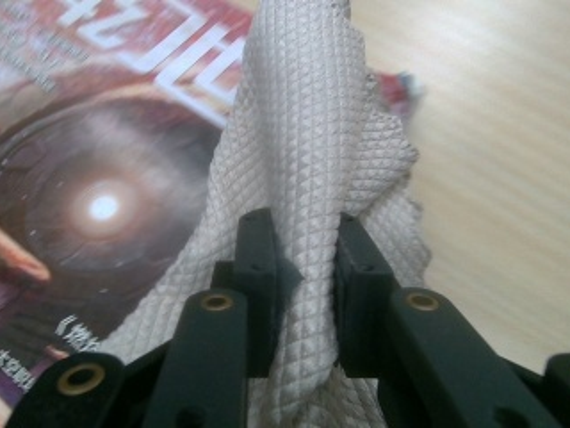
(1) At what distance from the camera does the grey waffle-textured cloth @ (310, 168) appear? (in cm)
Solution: 9
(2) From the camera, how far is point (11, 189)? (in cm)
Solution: 13
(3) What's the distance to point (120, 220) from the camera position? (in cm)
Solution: 13
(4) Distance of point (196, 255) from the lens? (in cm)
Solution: 10
